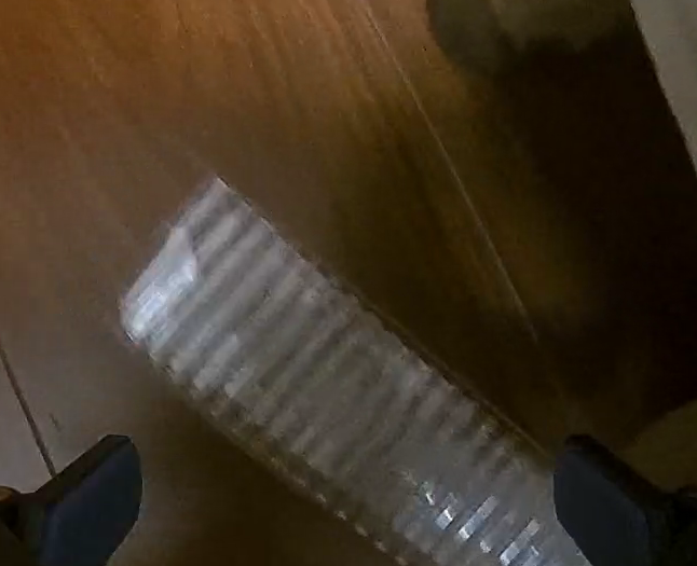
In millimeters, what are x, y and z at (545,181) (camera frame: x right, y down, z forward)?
(65, -33, 262)

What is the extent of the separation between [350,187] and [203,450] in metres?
0.091

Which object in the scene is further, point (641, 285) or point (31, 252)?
point (641, 285)

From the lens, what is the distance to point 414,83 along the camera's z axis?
0.256 meters

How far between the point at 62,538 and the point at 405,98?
0.187m

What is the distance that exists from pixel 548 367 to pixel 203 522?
0.386ft

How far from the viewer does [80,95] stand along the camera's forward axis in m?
0.236

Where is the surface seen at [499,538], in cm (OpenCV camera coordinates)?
(4.4, 7.6, 22.8)

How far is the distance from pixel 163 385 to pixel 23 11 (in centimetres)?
12.7

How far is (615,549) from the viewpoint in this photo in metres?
0.114

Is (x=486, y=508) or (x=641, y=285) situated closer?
(x=486, y=508)

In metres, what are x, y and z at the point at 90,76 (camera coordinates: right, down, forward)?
(-0.080, -0.064, 0.237)

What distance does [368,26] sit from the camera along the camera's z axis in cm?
25.5

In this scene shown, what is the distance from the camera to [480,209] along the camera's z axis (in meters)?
0.256

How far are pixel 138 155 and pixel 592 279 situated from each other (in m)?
0.152

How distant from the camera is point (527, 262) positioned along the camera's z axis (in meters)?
0.258

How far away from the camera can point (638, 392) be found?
0.258m

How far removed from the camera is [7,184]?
0.230m

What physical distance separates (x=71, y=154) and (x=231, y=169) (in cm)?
5.0

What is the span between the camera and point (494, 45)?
25.1 centimetres
